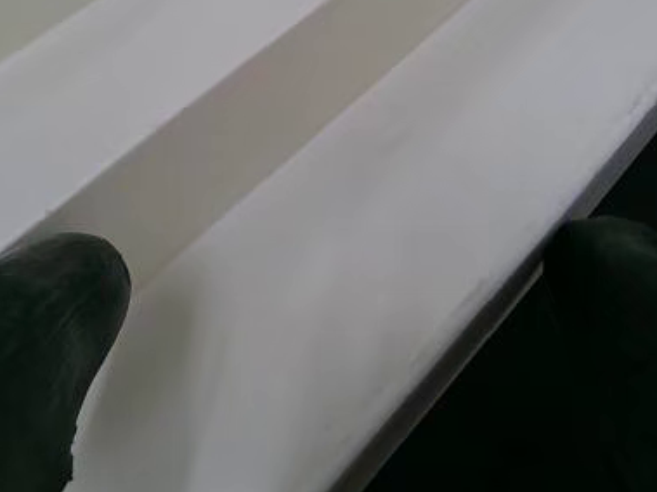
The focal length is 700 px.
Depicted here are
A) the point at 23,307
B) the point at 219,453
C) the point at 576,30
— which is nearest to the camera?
the point at 23,307

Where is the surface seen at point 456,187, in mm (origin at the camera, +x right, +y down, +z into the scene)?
(21, -10, 118)

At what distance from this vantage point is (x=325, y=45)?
0.412 ft

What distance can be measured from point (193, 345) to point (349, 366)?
2.5 centimetres

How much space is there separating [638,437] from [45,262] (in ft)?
0.221

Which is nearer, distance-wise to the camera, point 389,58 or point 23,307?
point 23,307

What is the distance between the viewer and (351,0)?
12.7 cm

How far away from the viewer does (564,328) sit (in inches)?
3.74

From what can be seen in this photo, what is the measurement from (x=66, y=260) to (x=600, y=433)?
0.067 metres

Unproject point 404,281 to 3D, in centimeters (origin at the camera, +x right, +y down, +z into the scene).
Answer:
(1.1, 0.5, 10.8)

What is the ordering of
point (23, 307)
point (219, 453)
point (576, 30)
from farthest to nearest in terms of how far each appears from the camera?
1. point (576, 30)
2. point (219, 453)
3. point (23, 307)

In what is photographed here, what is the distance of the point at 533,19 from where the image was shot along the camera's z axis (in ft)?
0.463

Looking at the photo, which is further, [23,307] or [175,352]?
[175,352]

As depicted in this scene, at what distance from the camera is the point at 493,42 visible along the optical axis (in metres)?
0.139

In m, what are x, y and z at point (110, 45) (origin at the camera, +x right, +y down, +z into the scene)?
(-0.051, -0.047, 0.158)

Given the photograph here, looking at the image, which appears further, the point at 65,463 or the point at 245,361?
the point at 245,361

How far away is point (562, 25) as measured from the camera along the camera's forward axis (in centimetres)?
13.8

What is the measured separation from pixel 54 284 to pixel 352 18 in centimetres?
7.8

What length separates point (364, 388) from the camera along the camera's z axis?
0.100 m

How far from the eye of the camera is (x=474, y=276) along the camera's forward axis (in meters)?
0.106

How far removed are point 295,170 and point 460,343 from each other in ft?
0.145

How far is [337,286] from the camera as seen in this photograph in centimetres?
11.1

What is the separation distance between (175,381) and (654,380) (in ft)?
0.209
